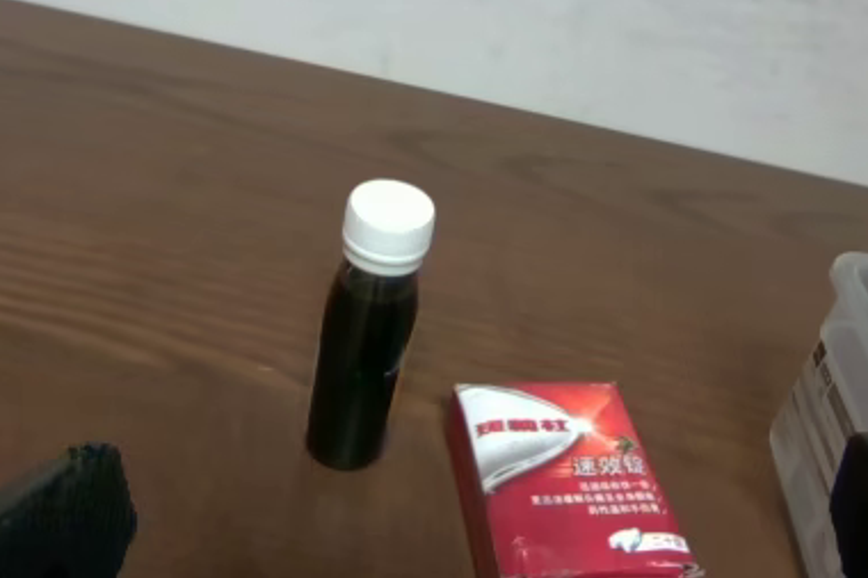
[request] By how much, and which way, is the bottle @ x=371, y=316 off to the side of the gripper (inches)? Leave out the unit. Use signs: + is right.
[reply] -1.2
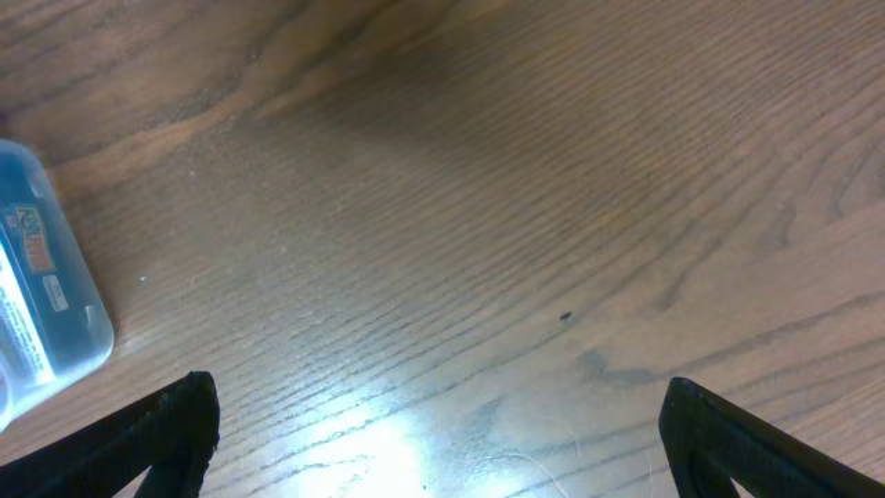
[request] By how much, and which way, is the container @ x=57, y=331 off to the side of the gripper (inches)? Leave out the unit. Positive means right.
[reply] -6.3
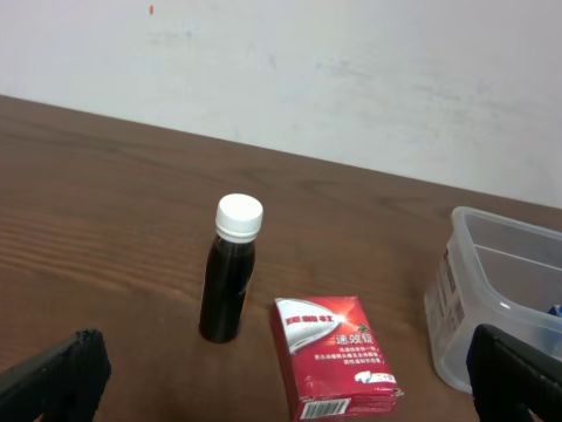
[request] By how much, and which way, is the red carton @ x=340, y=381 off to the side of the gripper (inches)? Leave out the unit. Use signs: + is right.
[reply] +1.6
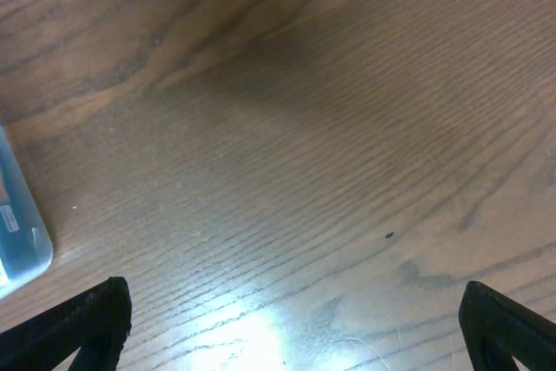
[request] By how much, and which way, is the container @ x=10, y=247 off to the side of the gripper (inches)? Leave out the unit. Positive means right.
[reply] -6.3
